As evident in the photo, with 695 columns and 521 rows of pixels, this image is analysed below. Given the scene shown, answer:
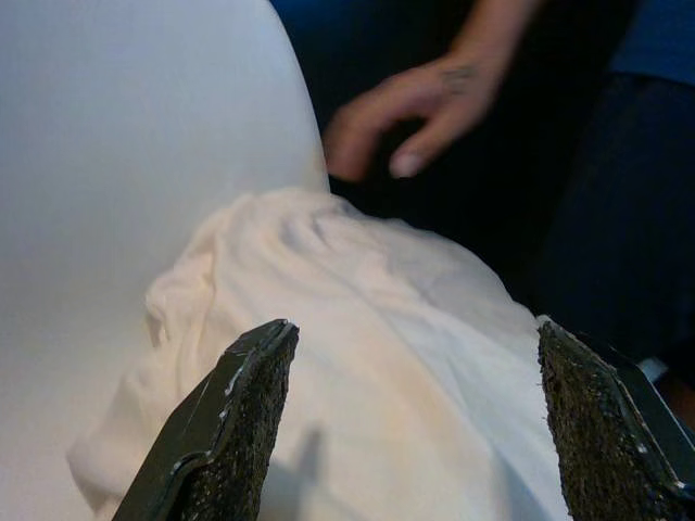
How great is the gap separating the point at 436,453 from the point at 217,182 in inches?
13.05

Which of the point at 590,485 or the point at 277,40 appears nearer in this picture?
the point at 590,485

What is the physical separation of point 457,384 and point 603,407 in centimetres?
13.1

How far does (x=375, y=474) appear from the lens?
6.03 inches

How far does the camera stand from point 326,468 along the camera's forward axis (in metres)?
0.153

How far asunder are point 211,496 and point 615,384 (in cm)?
7.0

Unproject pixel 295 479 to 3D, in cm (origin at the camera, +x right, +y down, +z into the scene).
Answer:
(-1.7, 7.2, 14.8)

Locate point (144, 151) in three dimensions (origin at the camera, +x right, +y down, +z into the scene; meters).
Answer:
(-0.170, -0.093, 0.370)

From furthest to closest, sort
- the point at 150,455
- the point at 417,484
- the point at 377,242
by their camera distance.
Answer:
the point at 377,242 > the point at 417,484 > the point at 150,455

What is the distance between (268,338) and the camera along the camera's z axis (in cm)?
9.8

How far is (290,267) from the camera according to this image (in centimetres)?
25.0

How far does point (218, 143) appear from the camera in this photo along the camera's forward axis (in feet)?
1.340

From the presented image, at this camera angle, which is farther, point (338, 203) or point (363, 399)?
point (338, 203)

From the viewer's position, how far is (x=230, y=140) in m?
0.413

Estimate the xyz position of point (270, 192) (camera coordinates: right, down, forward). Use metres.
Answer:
(-0.078, -0.071, 0.447)

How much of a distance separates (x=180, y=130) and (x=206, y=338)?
0.243 meters

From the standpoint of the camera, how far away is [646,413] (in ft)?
0.235

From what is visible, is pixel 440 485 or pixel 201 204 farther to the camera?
pixel 201 204

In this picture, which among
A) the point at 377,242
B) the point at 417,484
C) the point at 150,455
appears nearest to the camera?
the point at 150,455

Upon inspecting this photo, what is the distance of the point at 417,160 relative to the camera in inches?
12.20

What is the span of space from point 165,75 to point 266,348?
1.159ft

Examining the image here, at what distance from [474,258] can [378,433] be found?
0.926ft

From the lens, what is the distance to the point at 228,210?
1.404ft
